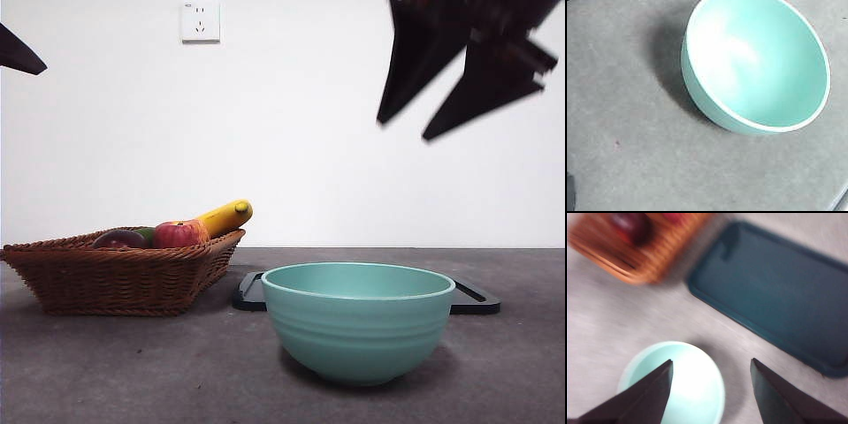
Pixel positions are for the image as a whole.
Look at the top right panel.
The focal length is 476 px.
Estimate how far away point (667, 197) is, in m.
0.334
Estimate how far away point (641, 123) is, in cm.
35.0
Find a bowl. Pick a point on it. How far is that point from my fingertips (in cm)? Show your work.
Where the fingertips would meet: at (726, 183), depth: about 12.3 cm
Bowl: at (756, 58), depth: about 42.5 cm
Forward = object depth - fingertip depth = 42.5 - 12.3 = 30.2 cm
Right of the fingertips: about 3.0 cm
Down from the fingertips: about -3.8 cm
Straight-line distance = sqrt(forward^2 + right^2 + down^2) = sqrt(30.2^2 + 3.0^2 + (-3.8)^2) = 30.6 cm
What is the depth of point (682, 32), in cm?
40.3
